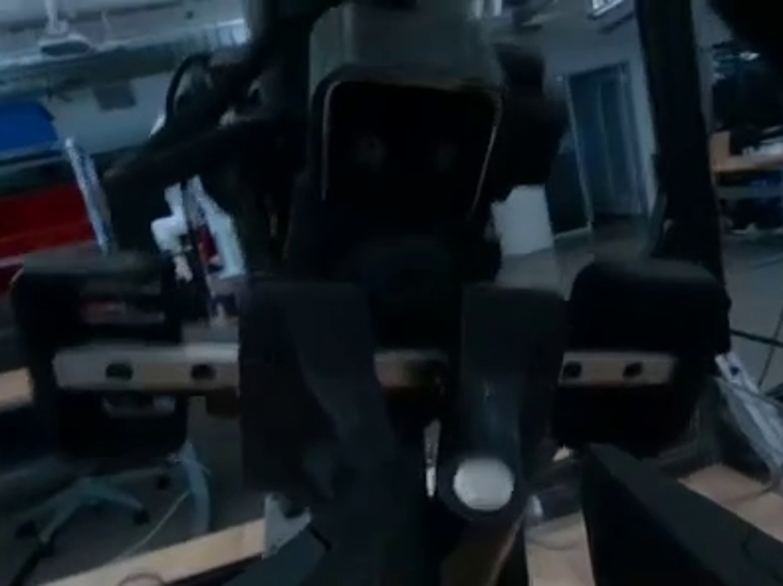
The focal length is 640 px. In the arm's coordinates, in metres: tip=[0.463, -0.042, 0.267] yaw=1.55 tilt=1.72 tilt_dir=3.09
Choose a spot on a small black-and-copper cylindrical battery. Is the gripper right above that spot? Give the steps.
Small black-and-copper cylindrical battery: at (478, 503)
Spot straight below the gripper: (509, 515)
Gap right in the image ≈ -0.005 m
Gap up in the image ≈ 0.003 m
Image right, in the arm's axes = (cos(yaw), sin(yaw)) = (cos(1.55), sin(1.55)) = (0.021, 1.000)
Image up, in the arm's axes = (-sin(yaw), cos(yaw)) = (-1.000, 0.021)
Move = gap right × image right + gap up × image up = -0.005 × (0.021, 1.000) + 0.003 × (-1.000, 0.021) = (-0.003, -0.005) m
New position = tip + move = (0.463, -0.042) + (-0.003, -0.005) = (0.460, -0.047) m
Length of the move = √((-0.003)² + (-0.005)²) = 0.006 m
Lined up (within 0.02 m)? 0.006 < 0.02, so yes
